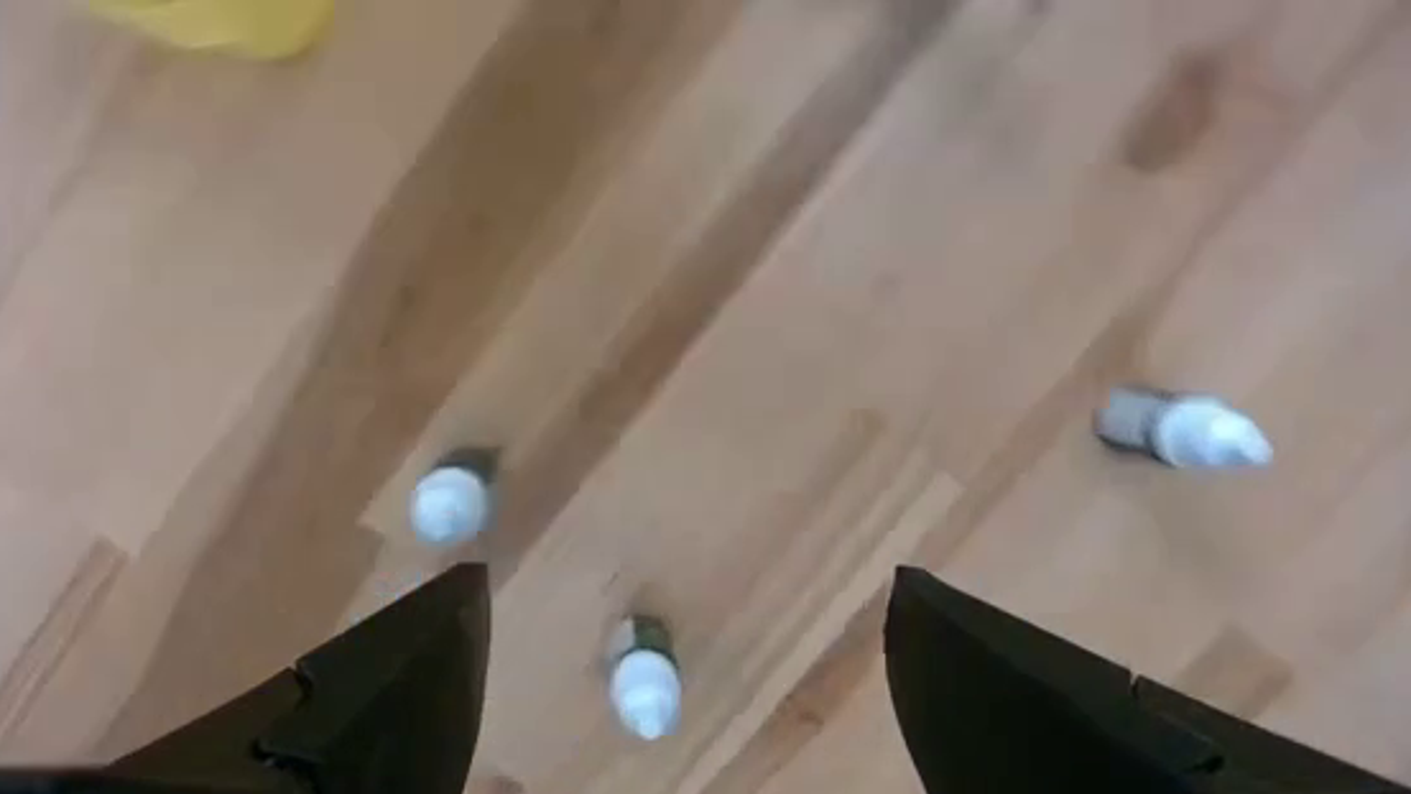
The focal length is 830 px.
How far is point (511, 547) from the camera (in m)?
0.244
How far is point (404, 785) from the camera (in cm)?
7.4
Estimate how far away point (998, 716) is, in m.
0.079
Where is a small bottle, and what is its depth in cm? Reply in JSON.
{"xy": [1190, 432], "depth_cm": 20.1}
